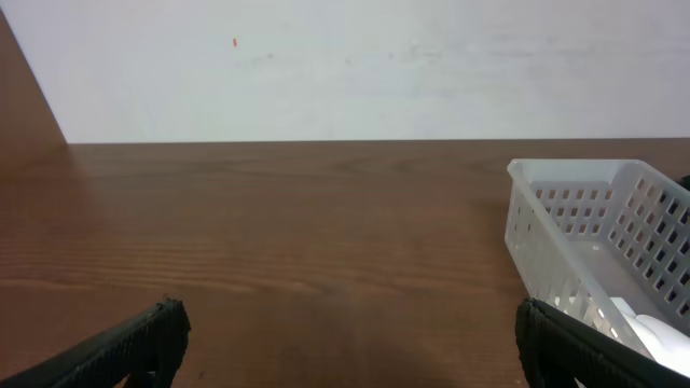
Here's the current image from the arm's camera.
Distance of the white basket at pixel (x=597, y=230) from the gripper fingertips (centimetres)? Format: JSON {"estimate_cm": 37.2}
